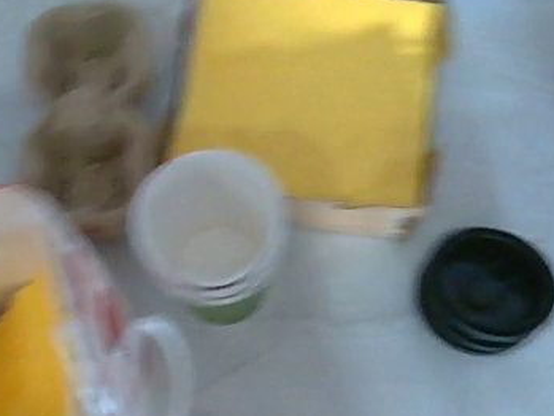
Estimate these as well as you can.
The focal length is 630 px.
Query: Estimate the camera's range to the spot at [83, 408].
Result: 8.1 inches
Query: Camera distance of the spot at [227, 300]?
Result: 15.0 inches
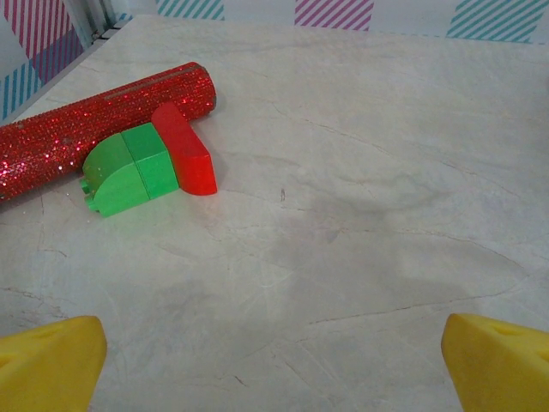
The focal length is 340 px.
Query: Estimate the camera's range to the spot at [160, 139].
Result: 7.7 inches
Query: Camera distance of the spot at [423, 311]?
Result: 6.4 inches
